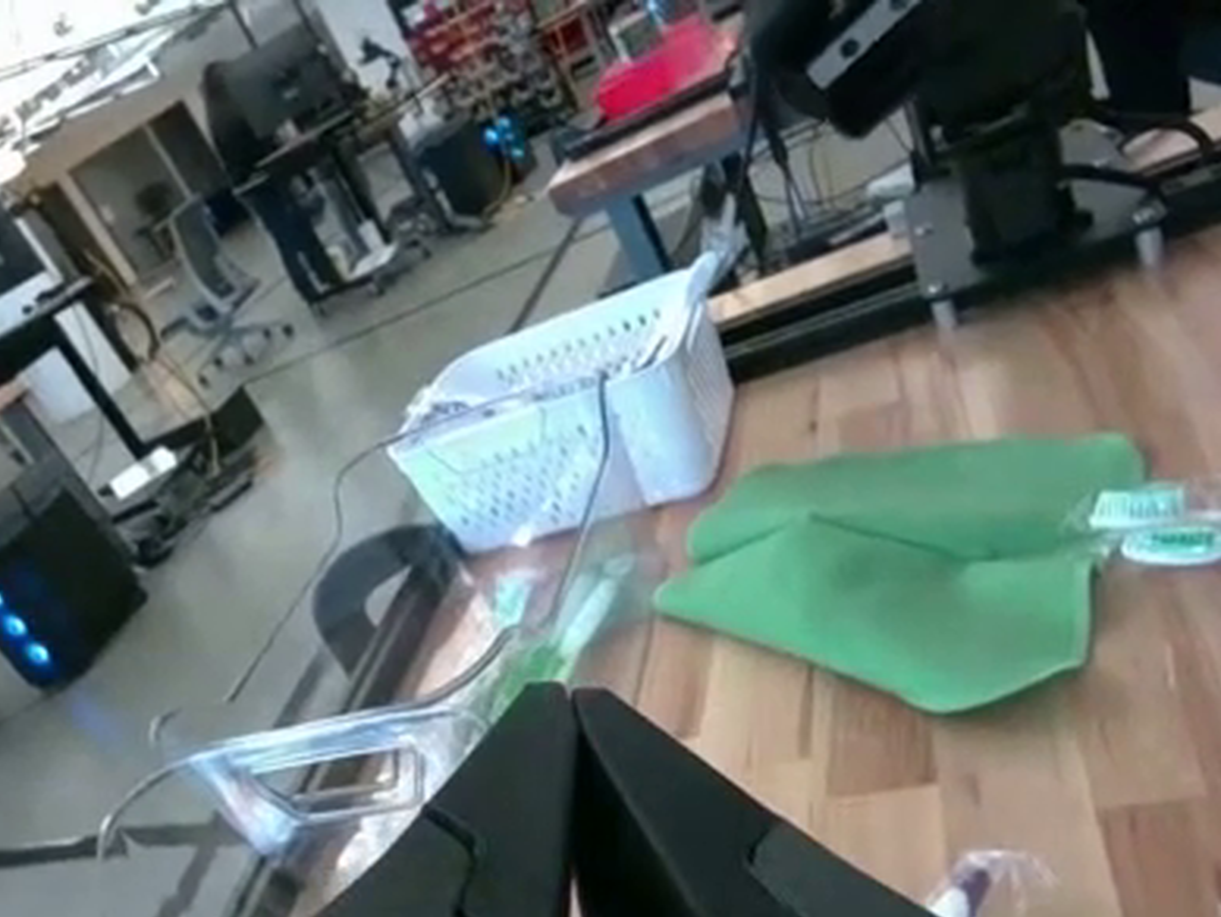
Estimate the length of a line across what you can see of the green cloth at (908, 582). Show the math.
Real span ≈ 18.4 cm
Edge pixels: (657, 608), (1094, 563)
Span in pixels = sqrt((1094 - 657)^2 + (608 - 563)^2) = 439 px
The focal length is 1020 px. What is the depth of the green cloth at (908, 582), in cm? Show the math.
Depth = focal length * real span / span in pixels = 1020 * 18.4 / 439 = 42.8 cm
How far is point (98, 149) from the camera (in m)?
4.953
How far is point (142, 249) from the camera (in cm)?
533.1
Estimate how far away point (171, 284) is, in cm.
542.5
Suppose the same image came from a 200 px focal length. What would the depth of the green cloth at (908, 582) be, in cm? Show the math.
Depth = focal length * real span / span in pixels = 200 * 18.4 / 439 = 8.4 cm
